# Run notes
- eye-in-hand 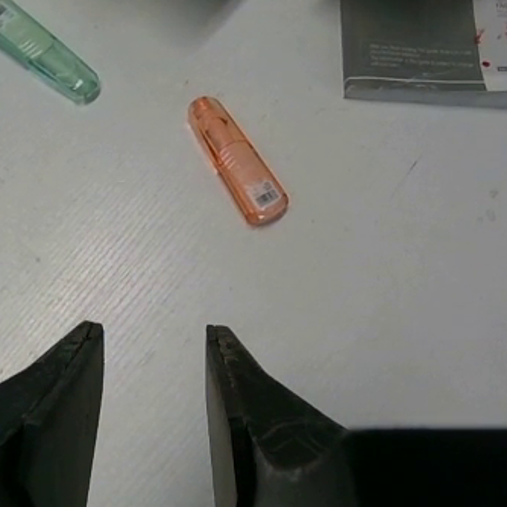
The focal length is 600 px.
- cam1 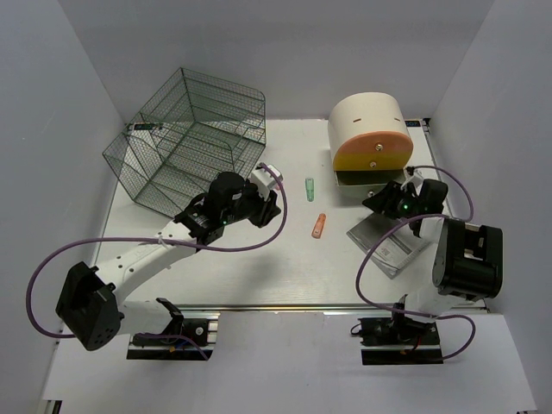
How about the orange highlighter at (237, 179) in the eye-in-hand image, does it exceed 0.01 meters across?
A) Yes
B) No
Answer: A)
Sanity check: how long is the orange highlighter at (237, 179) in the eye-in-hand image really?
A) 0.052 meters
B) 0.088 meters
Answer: B)
